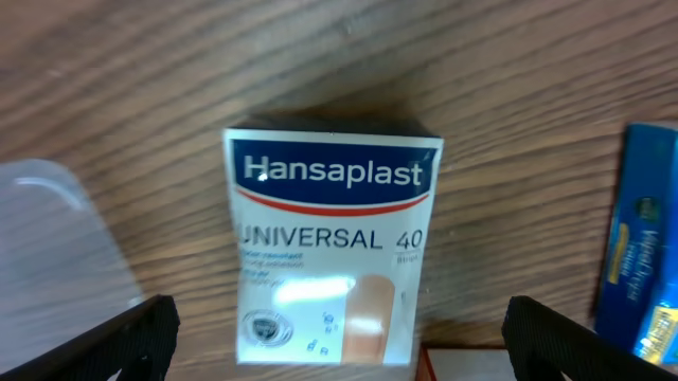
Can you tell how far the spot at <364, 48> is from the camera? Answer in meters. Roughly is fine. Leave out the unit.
0.15

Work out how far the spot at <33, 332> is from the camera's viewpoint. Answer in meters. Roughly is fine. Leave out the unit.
0.19

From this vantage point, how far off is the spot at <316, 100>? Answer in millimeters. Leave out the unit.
153

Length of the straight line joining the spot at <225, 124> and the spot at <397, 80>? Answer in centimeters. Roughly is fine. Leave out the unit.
8

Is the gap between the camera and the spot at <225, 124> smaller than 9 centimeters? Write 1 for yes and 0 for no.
0

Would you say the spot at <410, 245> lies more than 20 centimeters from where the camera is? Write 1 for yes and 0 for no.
0

